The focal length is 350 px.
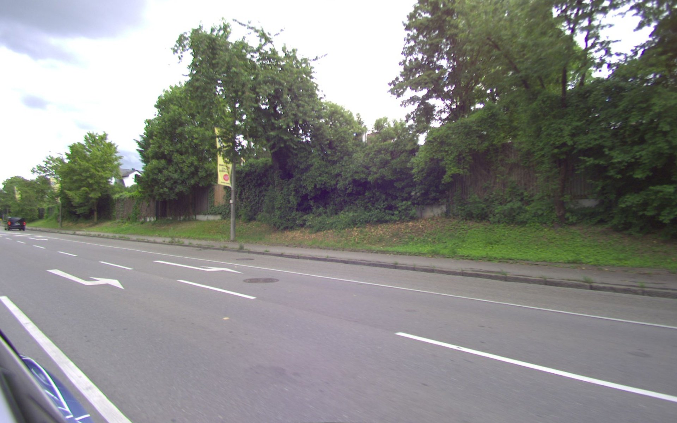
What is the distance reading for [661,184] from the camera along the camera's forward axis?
9.57m

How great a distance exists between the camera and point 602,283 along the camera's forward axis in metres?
7.87

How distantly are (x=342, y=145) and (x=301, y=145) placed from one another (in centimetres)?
236

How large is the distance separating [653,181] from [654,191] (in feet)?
1.94

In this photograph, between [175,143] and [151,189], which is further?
[151,189]

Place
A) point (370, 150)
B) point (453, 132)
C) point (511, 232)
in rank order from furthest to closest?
point (370, 150) > point (453, 132) > point (511, 232)

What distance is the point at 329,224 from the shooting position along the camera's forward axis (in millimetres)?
19485

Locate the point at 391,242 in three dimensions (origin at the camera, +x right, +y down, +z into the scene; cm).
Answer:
(259, 139, 1554)

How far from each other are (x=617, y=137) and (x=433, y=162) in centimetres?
745

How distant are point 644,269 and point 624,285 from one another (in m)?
2.44

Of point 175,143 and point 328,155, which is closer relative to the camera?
point 328,155

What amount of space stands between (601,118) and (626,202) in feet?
8.35

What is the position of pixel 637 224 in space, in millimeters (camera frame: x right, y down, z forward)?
(9596, 425, 11086)

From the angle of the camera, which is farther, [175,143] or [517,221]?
[175,143]

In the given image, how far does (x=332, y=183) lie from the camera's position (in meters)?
19.9

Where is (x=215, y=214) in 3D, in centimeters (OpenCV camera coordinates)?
(-1003, 35, 3005)

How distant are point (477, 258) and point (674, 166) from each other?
6087 mm

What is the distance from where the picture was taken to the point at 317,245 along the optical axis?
1708 centimetres

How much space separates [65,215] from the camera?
55584 mm

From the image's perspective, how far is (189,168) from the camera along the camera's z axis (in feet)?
94.3

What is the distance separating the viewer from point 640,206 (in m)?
10.9

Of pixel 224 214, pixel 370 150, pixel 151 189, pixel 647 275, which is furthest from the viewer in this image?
pixel 151 189

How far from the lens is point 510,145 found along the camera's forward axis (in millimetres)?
14768
